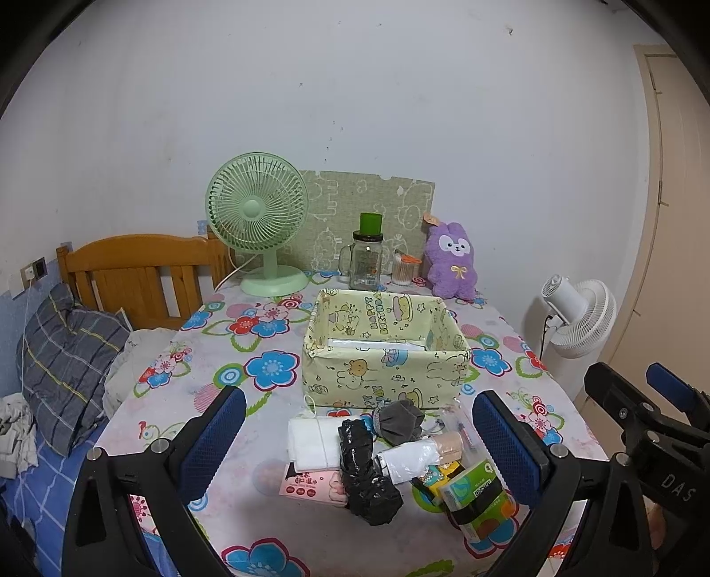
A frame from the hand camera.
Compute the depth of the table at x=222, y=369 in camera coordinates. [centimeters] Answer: About 37.7 cm.
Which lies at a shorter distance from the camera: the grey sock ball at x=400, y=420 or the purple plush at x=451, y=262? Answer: It's the grey sock ball.
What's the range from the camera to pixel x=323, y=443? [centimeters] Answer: Somewhere near 25.6 cm.
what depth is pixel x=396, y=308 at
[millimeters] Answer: 429 mm, roughly.
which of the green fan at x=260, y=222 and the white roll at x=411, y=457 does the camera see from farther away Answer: It's the green fan.
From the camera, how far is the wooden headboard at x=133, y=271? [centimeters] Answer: I'd estimate 70.4 cm.
